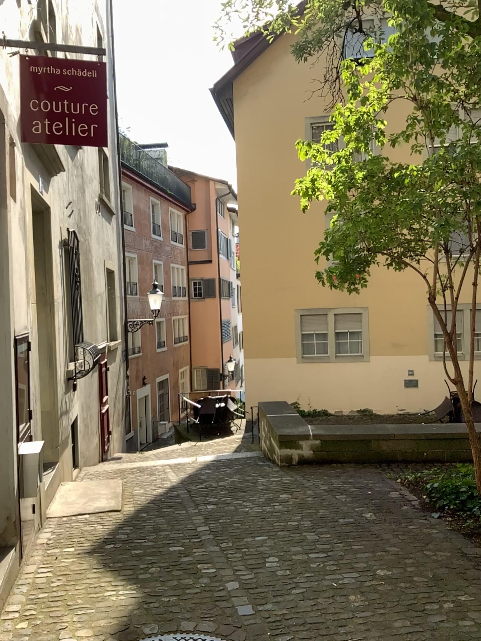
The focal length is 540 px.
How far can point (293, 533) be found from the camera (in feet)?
13.4

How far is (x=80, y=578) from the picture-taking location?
331cm

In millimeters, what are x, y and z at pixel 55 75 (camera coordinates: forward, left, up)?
(2889, 1003, 1311)

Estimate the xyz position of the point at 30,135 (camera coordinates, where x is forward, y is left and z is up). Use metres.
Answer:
(2.86, 1.13, 0.98)

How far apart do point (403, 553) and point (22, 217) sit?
11.2 feet

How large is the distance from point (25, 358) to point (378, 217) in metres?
2.88

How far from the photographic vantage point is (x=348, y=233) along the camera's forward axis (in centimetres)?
483

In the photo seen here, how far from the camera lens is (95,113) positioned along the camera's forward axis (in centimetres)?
292

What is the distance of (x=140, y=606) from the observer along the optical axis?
9.61ft

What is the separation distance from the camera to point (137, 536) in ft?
13.4

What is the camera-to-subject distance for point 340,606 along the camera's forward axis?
9.51 feet

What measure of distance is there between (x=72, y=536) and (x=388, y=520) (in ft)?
8.17

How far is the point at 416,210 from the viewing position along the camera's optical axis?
3904 mm

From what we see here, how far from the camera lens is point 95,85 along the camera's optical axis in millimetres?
2934

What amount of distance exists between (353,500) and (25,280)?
3391 millimetres

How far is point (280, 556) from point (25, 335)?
2.27m

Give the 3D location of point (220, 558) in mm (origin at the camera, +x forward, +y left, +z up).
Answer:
(3615, 142, -1615)
